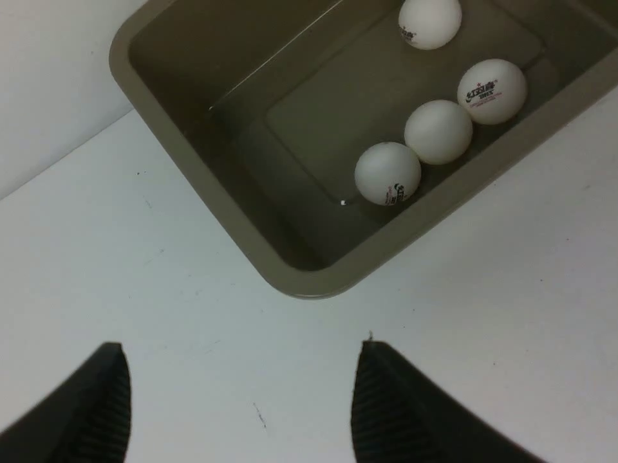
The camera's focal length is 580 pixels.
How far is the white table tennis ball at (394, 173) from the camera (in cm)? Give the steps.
True span ≈ 4.0 cm
Endpoints: (354, 173), (420, 173)
Span in pixels = 420 - 354 = 66 px
Distance from the camera = focal length × true span / span in pixels = 580 × 4.0 / 66 = 35.2 cm
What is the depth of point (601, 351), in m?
0.324
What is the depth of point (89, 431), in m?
0.088
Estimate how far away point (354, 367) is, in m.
0.356
